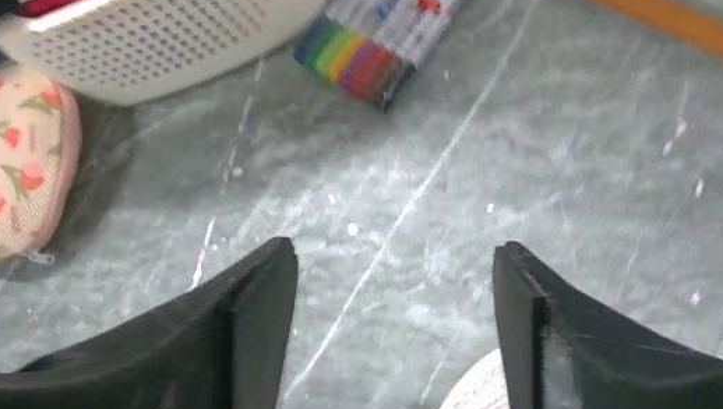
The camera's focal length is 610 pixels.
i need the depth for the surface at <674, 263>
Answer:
345 millimetres.
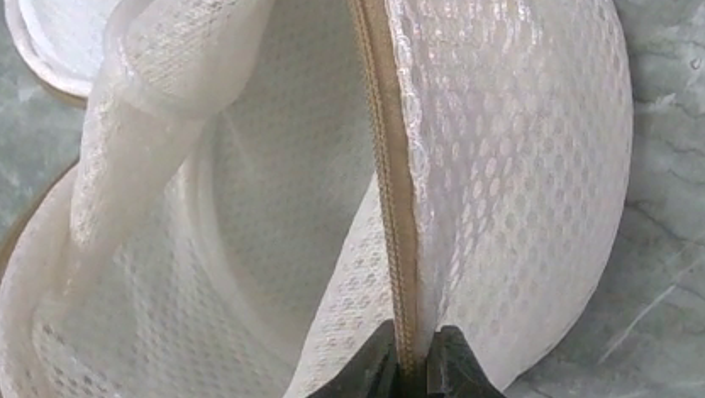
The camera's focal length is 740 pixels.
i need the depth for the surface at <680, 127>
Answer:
185 millimetres.
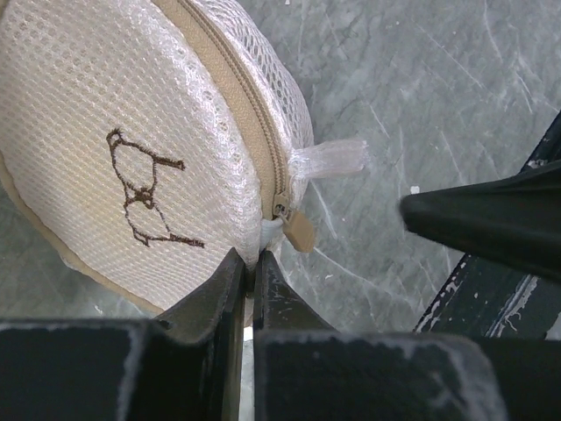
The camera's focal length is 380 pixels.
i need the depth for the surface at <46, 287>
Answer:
240 millimetres.
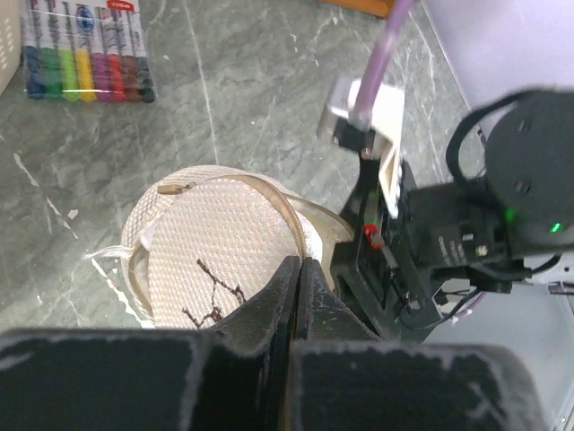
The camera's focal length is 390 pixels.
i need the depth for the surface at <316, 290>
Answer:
104 millimetres.
